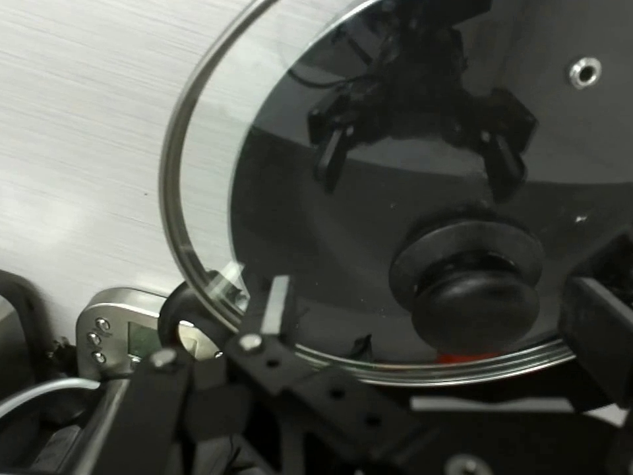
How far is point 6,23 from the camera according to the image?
0.318m

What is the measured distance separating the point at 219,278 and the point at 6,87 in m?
0.227

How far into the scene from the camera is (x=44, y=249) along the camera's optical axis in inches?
16.98

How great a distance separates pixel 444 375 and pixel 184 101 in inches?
7.60

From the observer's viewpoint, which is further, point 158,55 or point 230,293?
point 158,55

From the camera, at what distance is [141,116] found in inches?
13.26

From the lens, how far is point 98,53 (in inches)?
12.46

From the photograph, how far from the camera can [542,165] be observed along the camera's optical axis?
7.04 inches

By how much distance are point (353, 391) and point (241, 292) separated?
16.9 centimetres

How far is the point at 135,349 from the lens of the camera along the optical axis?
44.8 cm

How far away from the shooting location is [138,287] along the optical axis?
17.20 inches

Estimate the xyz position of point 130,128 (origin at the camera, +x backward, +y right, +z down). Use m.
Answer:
(-0.344, -0.130, -0.076)

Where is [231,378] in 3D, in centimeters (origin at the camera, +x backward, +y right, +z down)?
(-11.2, -2.0, 3.2)

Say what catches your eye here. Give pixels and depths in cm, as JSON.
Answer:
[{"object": "dark knob", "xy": [477, 310], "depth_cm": 17.0}]

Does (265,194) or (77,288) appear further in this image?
(77,288)

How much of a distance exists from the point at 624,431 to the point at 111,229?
1.292 feet

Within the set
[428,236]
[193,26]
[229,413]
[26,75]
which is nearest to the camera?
[229,413]

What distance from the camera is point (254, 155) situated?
0.683ft
